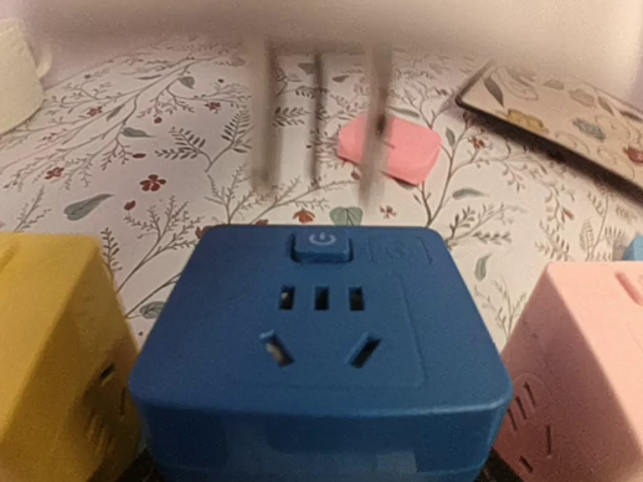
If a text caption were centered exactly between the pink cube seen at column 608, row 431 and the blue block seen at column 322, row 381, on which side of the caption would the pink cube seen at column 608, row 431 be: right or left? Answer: right
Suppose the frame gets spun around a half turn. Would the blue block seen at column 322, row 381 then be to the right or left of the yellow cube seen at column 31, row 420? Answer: left
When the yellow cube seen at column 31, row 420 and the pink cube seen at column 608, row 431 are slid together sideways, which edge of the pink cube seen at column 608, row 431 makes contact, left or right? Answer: left
